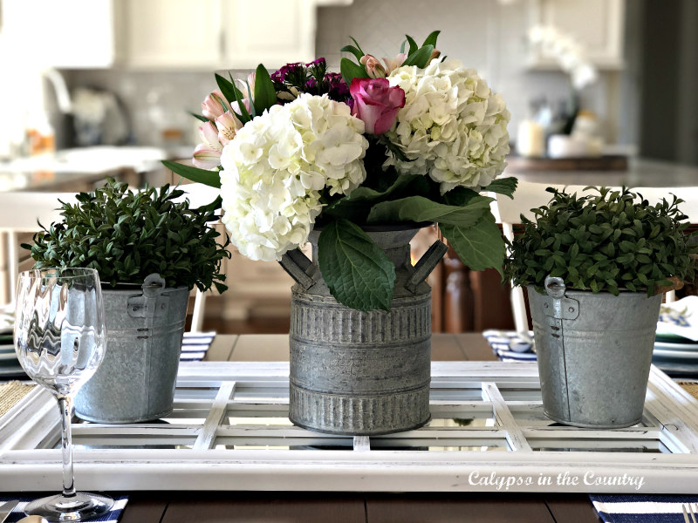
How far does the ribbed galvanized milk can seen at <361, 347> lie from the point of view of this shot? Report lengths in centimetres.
133.7 cm
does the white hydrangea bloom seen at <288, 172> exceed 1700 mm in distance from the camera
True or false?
False
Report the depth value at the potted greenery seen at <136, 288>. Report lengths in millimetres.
1383 mm
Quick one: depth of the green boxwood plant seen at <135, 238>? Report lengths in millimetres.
1378 mm
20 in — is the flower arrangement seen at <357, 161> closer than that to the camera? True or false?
False
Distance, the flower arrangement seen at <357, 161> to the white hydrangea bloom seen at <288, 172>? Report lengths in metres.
0.070 m
